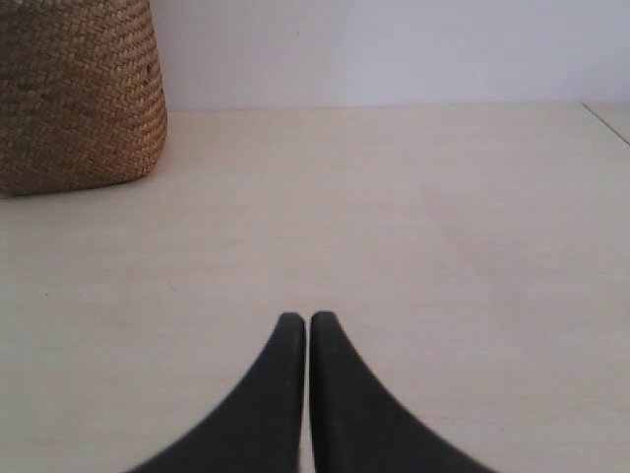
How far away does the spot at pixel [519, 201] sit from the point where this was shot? 466 millimetres
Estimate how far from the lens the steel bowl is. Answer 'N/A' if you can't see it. N/A
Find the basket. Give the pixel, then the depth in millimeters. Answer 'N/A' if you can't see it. [79, 99], 433 millimetres
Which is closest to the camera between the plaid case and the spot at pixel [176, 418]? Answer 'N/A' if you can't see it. N/A
